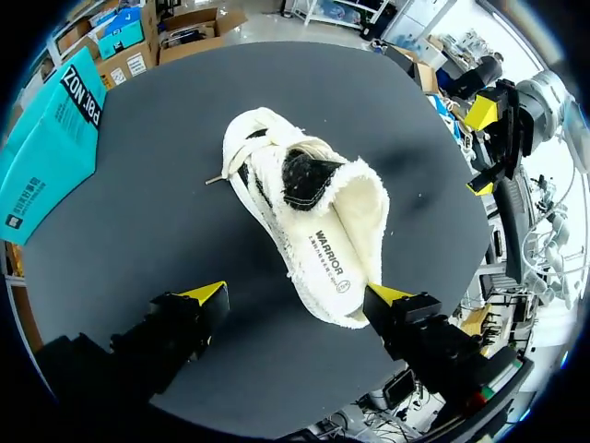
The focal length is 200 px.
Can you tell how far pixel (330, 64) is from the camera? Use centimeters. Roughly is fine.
Approximately 33 cm.
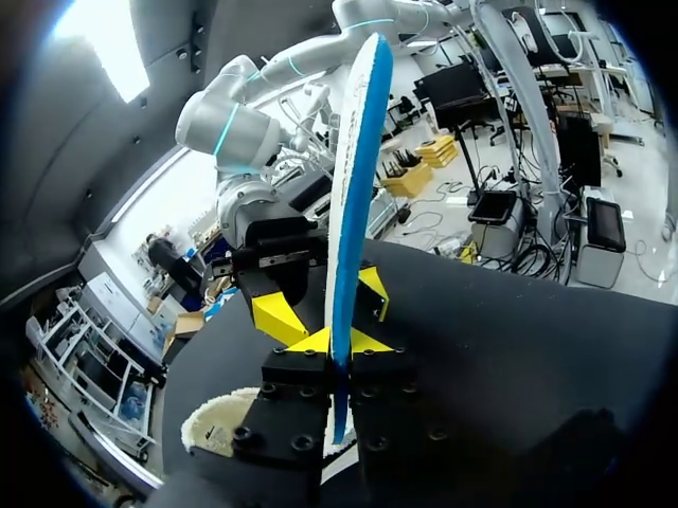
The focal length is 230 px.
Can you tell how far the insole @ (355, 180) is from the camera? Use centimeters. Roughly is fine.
Approximately 7 cm.
